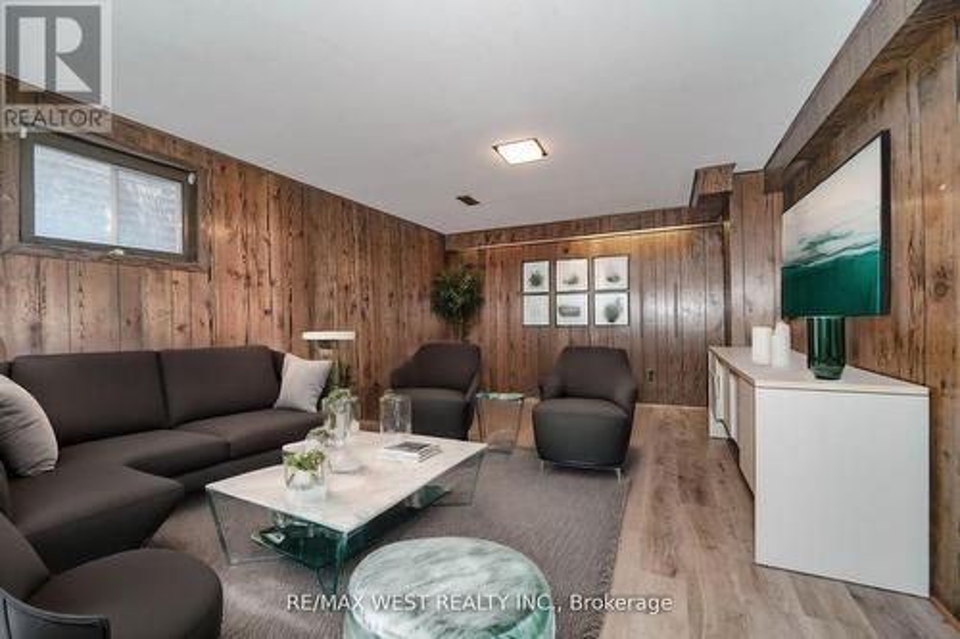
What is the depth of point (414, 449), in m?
2.253
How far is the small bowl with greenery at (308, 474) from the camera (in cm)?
170.4
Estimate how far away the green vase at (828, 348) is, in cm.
194.8
